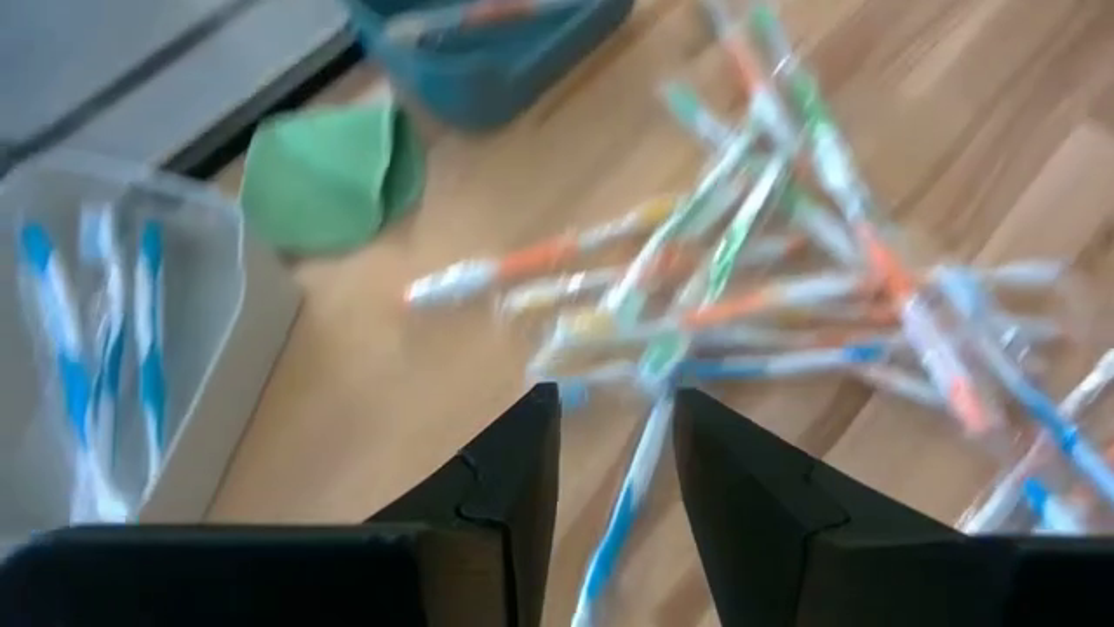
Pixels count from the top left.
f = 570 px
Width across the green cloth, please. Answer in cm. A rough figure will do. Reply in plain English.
The green cloth is approximately 11 cm in width.

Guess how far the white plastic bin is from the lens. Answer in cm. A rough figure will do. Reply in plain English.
The distance from the camera to the white plastic bin is 28 cm.

